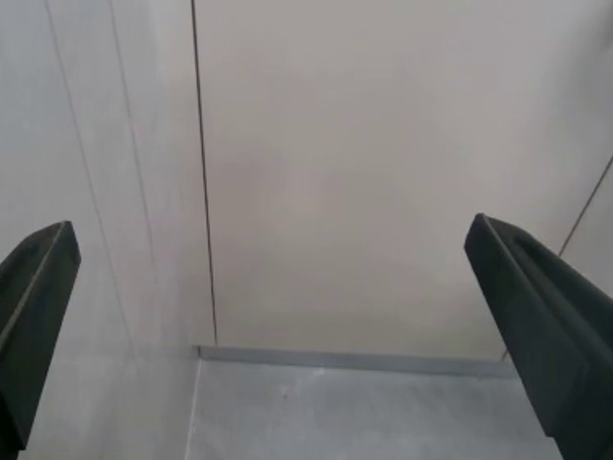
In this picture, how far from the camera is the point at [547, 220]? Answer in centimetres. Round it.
61

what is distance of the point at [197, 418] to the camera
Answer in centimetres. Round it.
77

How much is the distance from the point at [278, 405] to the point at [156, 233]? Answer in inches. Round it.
17

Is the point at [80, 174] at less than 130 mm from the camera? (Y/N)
N

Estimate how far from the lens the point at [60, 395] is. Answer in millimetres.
266

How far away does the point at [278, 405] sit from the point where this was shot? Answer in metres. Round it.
0.80

